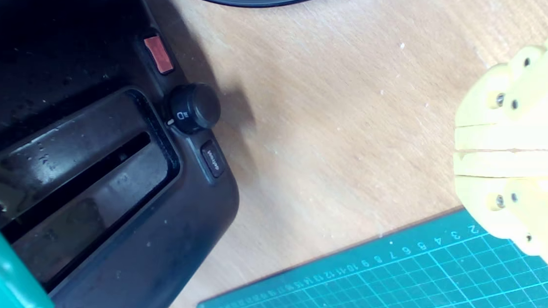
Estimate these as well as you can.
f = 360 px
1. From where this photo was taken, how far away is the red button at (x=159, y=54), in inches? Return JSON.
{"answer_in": 10.1}
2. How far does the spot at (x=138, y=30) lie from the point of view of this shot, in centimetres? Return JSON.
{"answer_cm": 24.6}
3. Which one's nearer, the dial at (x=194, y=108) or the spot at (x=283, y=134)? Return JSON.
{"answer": "dial at (x=194, y=108)"}
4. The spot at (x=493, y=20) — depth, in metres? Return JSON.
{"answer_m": 0.227}
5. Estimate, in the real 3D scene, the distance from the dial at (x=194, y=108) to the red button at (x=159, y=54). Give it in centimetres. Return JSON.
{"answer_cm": 4.9}
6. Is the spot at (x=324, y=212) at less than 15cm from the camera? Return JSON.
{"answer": false}
